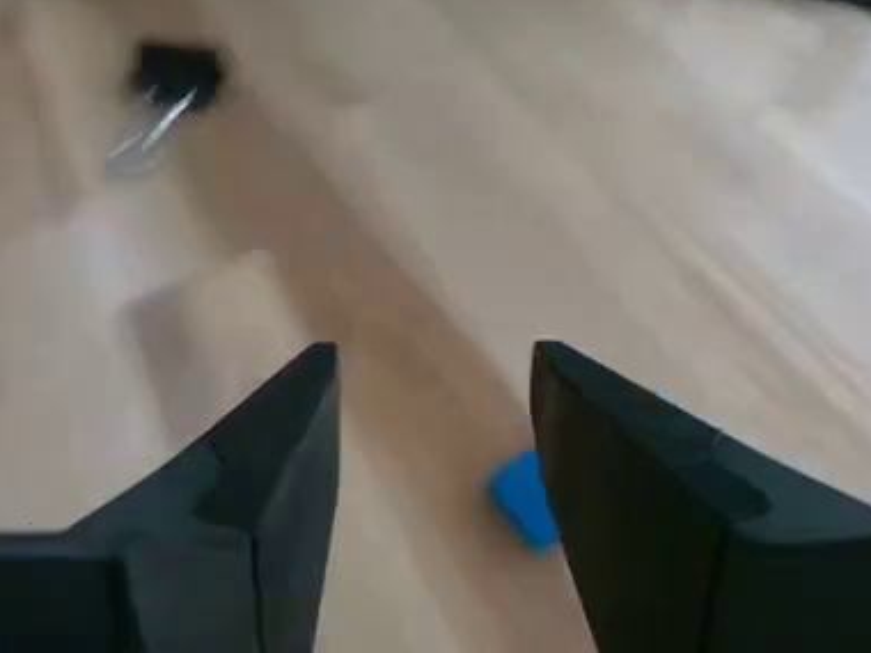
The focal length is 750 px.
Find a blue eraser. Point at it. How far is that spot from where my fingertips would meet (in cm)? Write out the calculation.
Where the fingertips would meet: at (450, 367), depth ≈ 10.9 cm
Blue eraser: at (521, 500), depth ≈ 16.9 cm
Forward = object depth - fingertip depth = 16.9 - 10.9 = 6.0 cm
Right of the fingertips ≈ 2.2 cm
Down from the fingertips ≈ 4.1 cm
Straight-line distance = sqrt(forward^2 + right^2 + down^2) = sqrt(6.0^2 + 2.2^2 + 4.1^2) = 7.6 cm
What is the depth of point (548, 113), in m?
0.261
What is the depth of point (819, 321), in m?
0.206
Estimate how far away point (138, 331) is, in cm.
20.5
